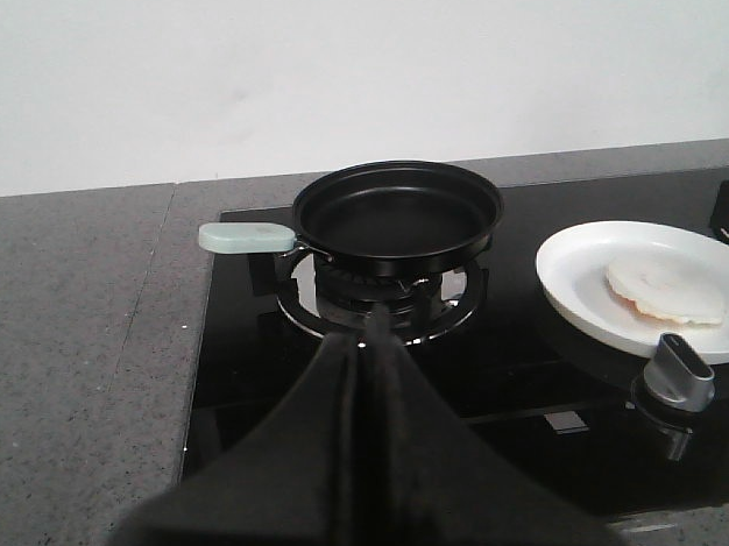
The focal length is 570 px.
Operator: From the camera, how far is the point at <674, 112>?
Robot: about 0.759 meters
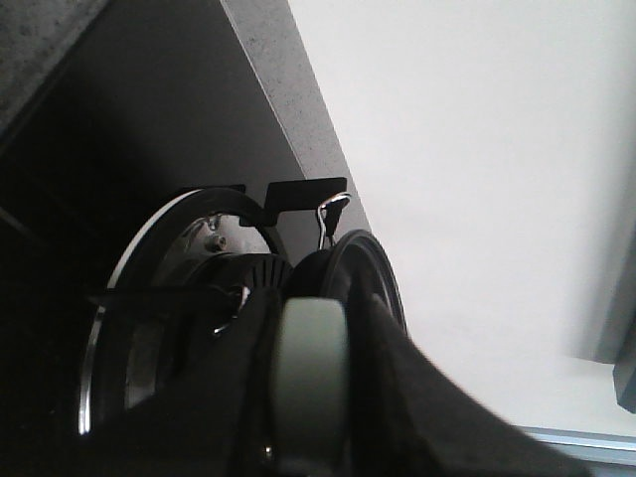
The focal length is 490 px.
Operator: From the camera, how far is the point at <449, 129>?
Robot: about 0.449 meters
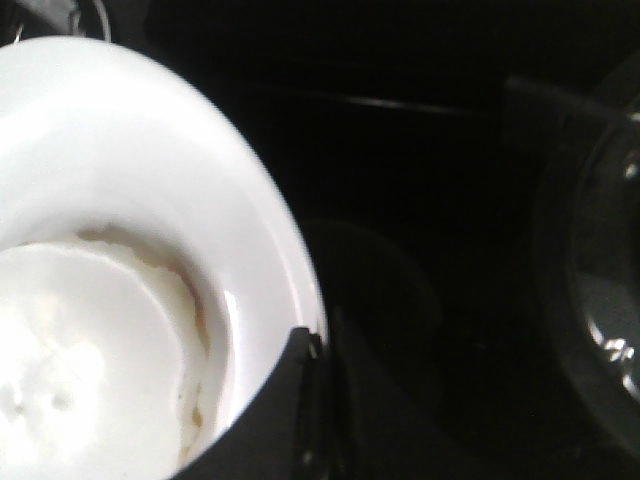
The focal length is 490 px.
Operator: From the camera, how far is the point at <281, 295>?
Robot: about 0.122 meters
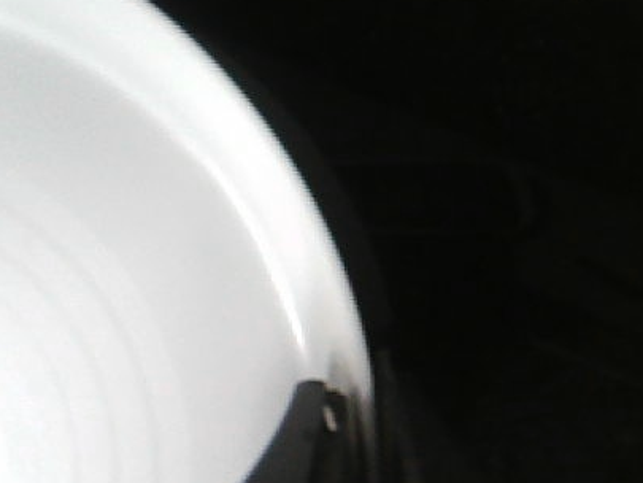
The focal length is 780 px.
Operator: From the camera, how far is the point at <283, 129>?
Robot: about 0.140 meters
